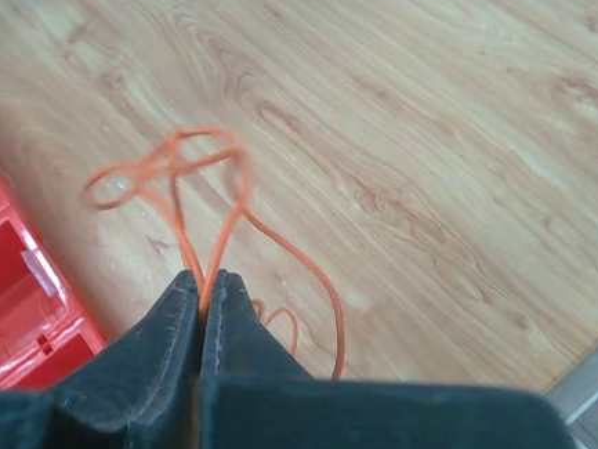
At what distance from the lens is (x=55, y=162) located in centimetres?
56.0

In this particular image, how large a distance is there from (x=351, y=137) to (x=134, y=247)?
0.21 metres

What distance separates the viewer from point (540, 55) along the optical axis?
542mm

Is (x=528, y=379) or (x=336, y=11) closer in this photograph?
(x=528, y=379)

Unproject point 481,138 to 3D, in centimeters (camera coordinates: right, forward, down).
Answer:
(15.0, 51.6, -7.2)

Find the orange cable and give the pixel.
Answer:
[332,304]

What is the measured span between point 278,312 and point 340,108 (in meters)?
0.20

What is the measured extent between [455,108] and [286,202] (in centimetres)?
16.7

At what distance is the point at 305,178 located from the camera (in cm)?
52.1

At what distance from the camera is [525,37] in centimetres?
55.1

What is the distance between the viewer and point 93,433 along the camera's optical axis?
41 millimetres

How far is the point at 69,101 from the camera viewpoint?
1.931 ft

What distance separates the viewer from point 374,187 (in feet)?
1.67

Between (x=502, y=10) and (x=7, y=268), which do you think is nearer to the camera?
(x=7, y=268)

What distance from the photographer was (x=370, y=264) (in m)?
0.48

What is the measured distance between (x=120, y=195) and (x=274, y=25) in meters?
0.23

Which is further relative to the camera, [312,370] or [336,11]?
[336,11]

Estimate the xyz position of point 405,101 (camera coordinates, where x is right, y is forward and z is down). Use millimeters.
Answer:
(92, 540, -109)
